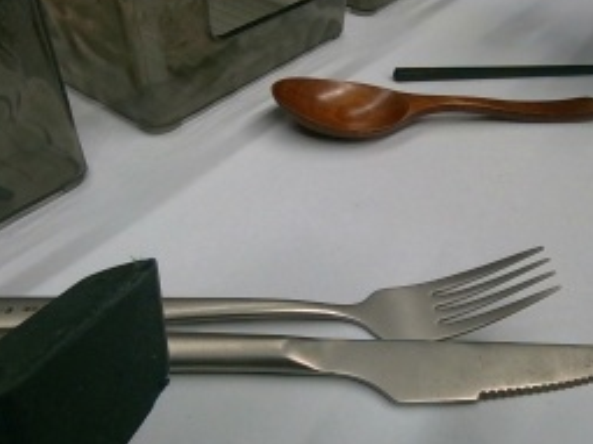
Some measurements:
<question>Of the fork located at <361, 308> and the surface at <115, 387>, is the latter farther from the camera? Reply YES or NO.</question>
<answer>NO</answer>
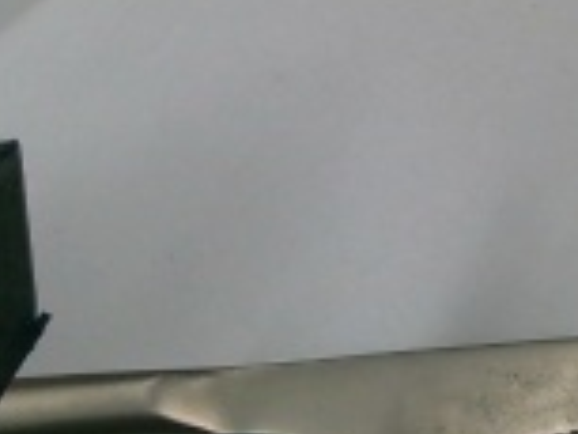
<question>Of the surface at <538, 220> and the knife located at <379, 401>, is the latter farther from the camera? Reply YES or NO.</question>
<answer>NO</answer>
